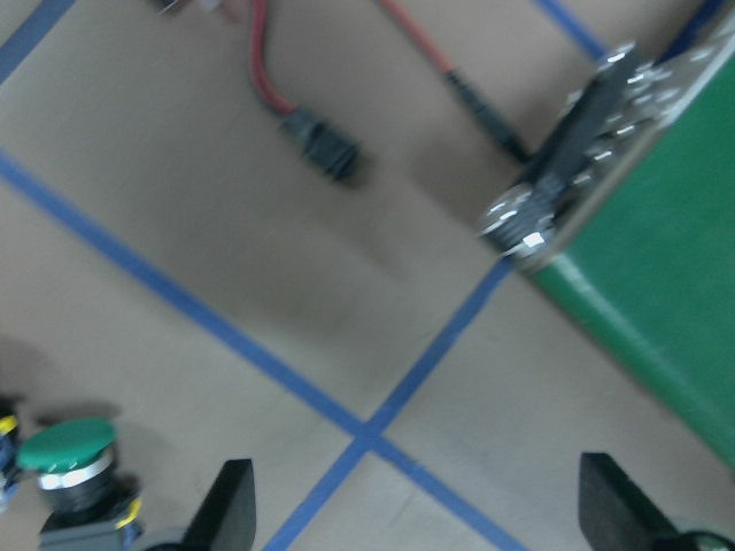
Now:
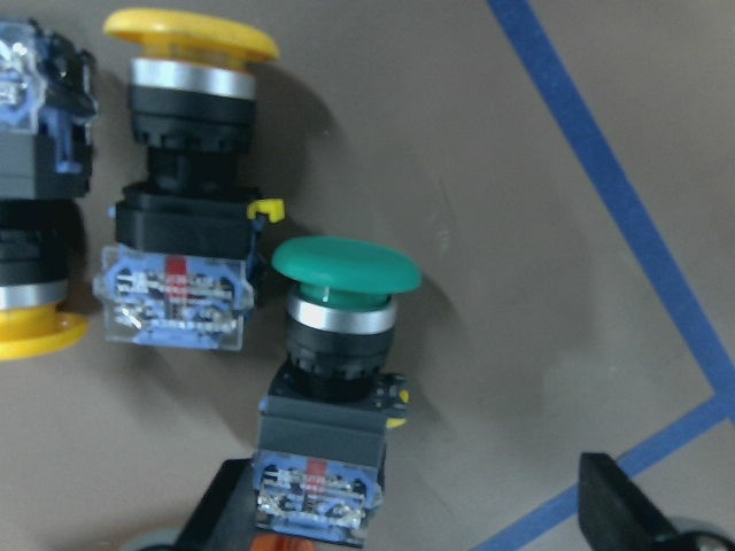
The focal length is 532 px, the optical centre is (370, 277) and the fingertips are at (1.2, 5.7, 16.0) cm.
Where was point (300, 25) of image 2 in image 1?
out of view
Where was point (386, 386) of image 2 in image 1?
[122, 500]
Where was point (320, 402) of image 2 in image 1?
[75, 526]
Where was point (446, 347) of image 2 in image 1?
[166, 460]
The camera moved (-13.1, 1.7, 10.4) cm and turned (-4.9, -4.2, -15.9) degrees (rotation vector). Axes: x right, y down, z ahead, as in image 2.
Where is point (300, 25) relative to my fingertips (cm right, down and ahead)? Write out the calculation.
Match in image 1: out of view, so can't triangulate
Depth ≈ 14.6 cm
Right of the camera = (x - centre x) · depth / focal length = (300 - 370) · 14.6 / 532 = -1.9 cm
Down from the camera = (y - centre y) · depth / focal length = (25 - 277) · 14.6 / 532 = -6.9 cm
From the fingertips = (right, down, depth) - fingertips = (-1.9, -6.9, 14.6) - (1.2, 5.7, 16.0) = (-3.1, -12.6, -1.4) cm
Would closing now pinch that exact spot? no
